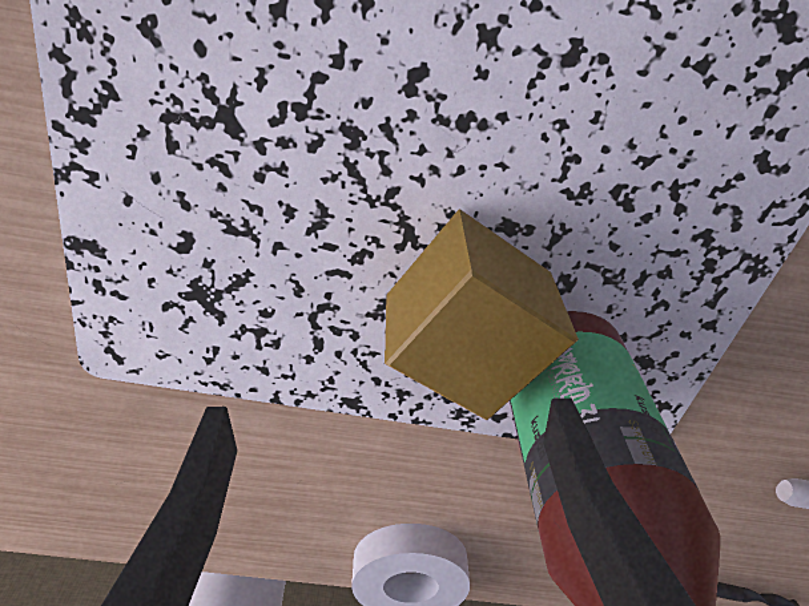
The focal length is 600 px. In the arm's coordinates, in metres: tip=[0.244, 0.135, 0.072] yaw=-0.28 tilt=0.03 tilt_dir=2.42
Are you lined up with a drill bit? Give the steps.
Drill bit: at (753, 596)
Where the gripper would land: (392, 249)
Offset right in the image ≈ 0.221 m
Offset up in the image ≈ -0.247 m
Image right, in the arm's axes = (cos(yaw), sin(yaw)) = (cos(-0.28), sin(-0.28)) = (0.961, -0.276)
Image up, in the arm's axes = (-sin(yaw), cos(yaw)) = (0.276, 0.961)
Move = offset right × image right + offset up × image up = 0.221 × (0.961, -0.276) + (-0.247) × (0.276, 0.961) = (0.144, -0.298) m
New position = tip + move = (0.244, 0.135) + (0.144, -0.298) = (0.388, -0.163) m
Length of the move = √(0.144² + (-0.298)²) = 0.331 m
Lined up (within 0.02 m)? 0.331 ≥ 0.02, so no
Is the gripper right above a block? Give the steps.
Block: at (475, 318)
Where the gripper would land: (392, 249)
Offset right in the image ≈ 0.027 m
Offset up in the image ≈ -0.001 m
Image right, in the arm's axes = (cos(yaw), sin(yaw)) = (cos(-0.28), sin(-0.28)) = (0.961, -0.276)
Image up, in the arm's axes = (-sin(yaw), cos(yaw)) = (0.276, 0.961)
Move = offset right × image right + offset up × image up = 0.027 × (0.961, -0.276) + (-0.001) × (0.276, 0.961) = (0.026, -0.008) m
New position = tip + move = (0.244, 0.135) + (0.026, -0.008) = (0.270, 0.127) m
Length of the move = √(0.026² + (-0.008)²) = 0.027 m
Lined up (within 0.02 m)? 0.027 ≥ 0.02, so no
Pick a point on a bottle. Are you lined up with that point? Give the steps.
Bottle: at (628, 463)
Where the gripper would land: (392, 249)
Offset right in the image ≈ 0.073 m
Offset up in the image ≈ -0.031 m
Image right, in the arm's axes = (cos(yaw), sin(yaw)) = (cos(-0.28), sin(-0.28)) = (0.961, -0.276)
Image up, in the arm's axes = (-sin(yaw), cos(yaw)) = (0.276, 0.961)
Move = offset right × image right + offset up × image up = 0.073 × (0.961, -0.276) + (-0.031) × (0.276, 0.961) = (0.062, -0.050) m
New position = tip + move = (0.244, 0.135) + (0.062, -0.050) = (0.306, 0.085) m
Length of the move = √(0.062² + (-0.050)²) = 0.080 m
Lined up (within 0.02 m)? 0.080 ≥ 0.02, so no
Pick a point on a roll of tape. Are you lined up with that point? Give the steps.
Roll of tape: at (410, 556)
Where the gripper would land: (392, 249)
Offset right in the image ≈ 0.007 m
Offset up in the image ≈ -0.182 m
Image right, in the arm's axes = (cos(yaw), sin(yaw)) = (cos(-0.28), sin(-0.28)) = (0.961, -0.276)
Image up, in the arm's axes = (-sin(yaw), cos(yaw)) = (0.276, 0.961)
Move = offset right × image right + offset up × image up = 0.007 × (0.961, -0.276) + (-0.182) × (0.276, 0.961) = (-0.044, -0.177) m
New position = tip + move = (0.244, 0.135) + (-0.044, -0.177) = (0.200, -0.042) m
Length of the move = √((-0.044)² + (-0.177)²) = 0.182 m
Lined up (within 0.02 m)? 0.182 ≥ 0.02, so no
